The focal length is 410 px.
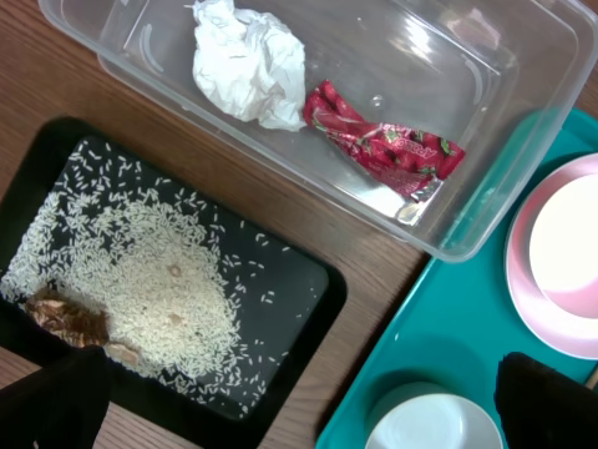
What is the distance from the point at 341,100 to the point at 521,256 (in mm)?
207

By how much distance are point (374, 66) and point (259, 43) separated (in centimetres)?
10.3

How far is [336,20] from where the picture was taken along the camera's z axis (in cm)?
34.3

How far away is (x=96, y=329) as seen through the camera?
33.8 cm

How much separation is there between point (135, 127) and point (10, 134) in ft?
0.339

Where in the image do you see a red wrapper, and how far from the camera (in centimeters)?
[385, 144], 31.7 centimeters

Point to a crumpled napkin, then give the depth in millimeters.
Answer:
(244,65), 302 millimeters

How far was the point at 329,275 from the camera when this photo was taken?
360 millimetres

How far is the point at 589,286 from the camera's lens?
364mm

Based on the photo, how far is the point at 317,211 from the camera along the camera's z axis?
1.177ft

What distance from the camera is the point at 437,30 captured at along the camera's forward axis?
348 mm

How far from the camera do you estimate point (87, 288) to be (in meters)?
0.351

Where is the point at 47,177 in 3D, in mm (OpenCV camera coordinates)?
(-208, -39, 337)

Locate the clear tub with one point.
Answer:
(510, 187)

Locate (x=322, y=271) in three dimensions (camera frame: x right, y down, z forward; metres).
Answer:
(0.021, 0.041, 0.360)

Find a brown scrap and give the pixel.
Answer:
[67, 318]

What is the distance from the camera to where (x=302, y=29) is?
13.47 inches

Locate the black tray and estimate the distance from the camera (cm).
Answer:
(310, 306), 36.4 cm

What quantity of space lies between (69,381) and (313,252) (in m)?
0.287
